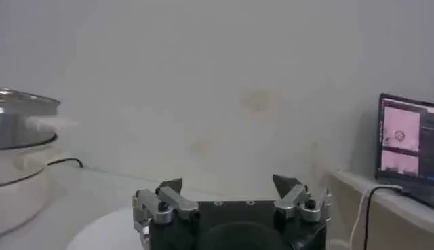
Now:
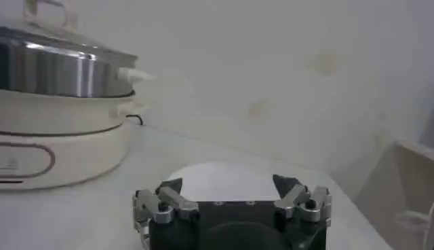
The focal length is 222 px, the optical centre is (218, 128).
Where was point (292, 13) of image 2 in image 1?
[224, 58]
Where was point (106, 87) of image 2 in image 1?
[16, 137]
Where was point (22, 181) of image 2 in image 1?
out of view
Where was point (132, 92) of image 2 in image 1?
[54, 137]
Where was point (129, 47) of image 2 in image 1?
[69, 89]
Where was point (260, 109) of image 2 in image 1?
[201, 146]
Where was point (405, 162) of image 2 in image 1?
[337, 190]
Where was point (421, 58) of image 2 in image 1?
[336, 96]
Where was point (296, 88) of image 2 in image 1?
[233, 125]
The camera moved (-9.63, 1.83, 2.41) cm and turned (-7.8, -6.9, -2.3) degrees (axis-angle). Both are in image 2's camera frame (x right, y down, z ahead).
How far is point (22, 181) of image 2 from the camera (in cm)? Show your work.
Match in image 1: out of view, so can't triangulate
Depth: about 31.2 cm
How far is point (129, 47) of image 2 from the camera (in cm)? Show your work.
Match in image 1: (69, 89)
Lens distortion: small
Without the rotation = (69, 89) rotated by (7.8, 6.9, 2.3) degrees = (103, 55)
Parallax in x = 103 - 129 = -26 px
Pixels from centre = 103 - 218 = -115 px
Depth = (focal length * move right - pixels from centre * move ahead) / parallax = (222 * (-9.63) - (-115) * 2.41) / (-26) = (-2137.86 - (-277.15)) / (-26) = -1860.71 / (-26) = 71.6 cm
